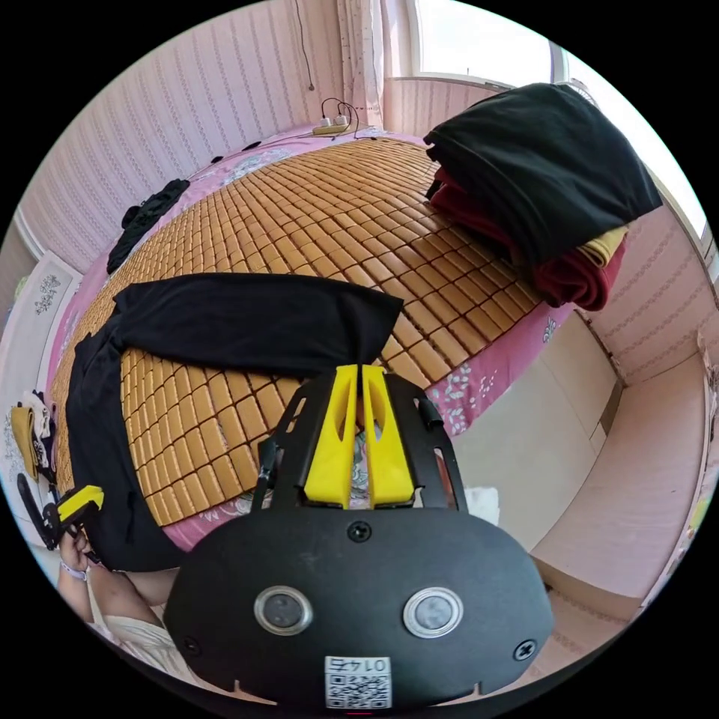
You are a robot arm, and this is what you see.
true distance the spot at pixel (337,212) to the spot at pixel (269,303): 21.2 cm
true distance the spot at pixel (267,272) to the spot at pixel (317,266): 7.2 cm
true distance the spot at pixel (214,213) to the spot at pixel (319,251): 40.6 cm
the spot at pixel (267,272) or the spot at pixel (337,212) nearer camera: the spot at pixel (267,272)
